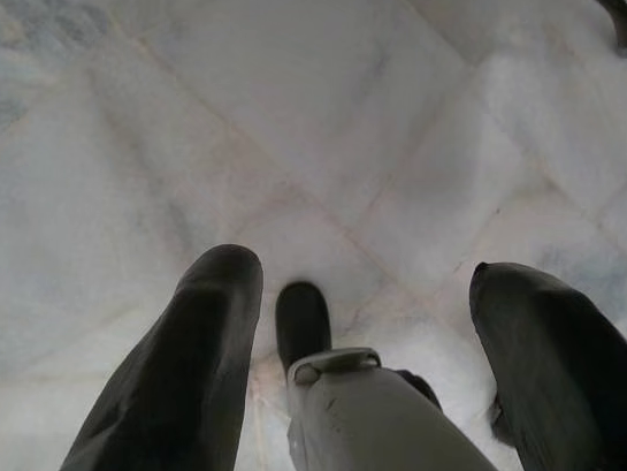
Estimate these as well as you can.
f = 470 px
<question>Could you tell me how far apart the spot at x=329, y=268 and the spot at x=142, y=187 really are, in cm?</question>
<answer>Around 26.2 cm.</answer>
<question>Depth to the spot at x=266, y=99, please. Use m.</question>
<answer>The depth is 0.601 m.</answer>
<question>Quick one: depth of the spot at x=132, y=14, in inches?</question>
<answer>Its depth is about 23.2 in.</answer>
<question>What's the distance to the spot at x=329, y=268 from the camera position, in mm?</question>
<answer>Around 613 mm.</answer>
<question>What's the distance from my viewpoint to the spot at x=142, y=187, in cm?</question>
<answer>59.7 cm or so.</answer>
